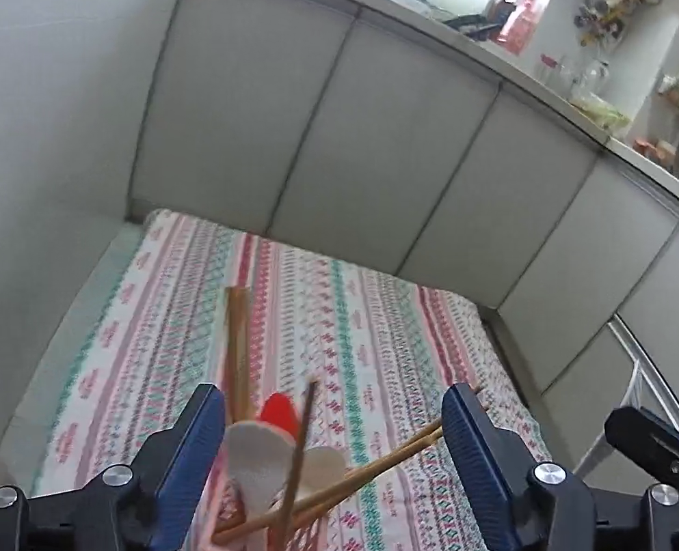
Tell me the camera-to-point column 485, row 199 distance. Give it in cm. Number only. 111.7
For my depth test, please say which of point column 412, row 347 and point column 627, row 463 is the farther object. point column 627, row 463
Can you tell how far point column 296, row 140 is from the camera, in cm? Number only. 98.3
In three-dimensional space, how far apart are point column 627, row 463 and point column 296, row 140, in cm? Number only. 109.9
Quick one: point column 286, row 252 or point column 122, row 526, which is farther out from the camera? point column 286, row 252
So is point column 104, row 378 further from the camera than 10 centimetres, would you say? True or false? True
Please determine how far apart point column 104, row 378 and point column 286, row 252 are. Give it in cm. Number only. 37.0
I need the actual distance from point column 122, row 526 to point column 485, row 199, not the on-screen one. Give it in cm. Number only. 117.7
